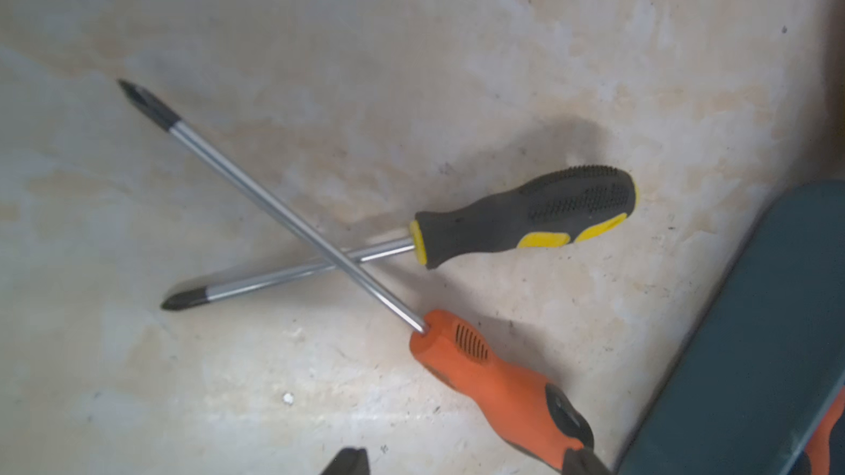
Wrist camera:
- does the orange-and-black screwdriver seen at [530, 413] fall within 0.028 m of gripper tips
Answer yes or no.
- no
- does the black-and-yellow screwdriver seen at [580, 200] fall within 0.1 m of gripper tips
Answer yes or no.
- yes
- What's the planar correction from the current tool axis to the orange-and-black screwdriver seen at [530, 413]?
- right 0.029 m, then down 0.023 m
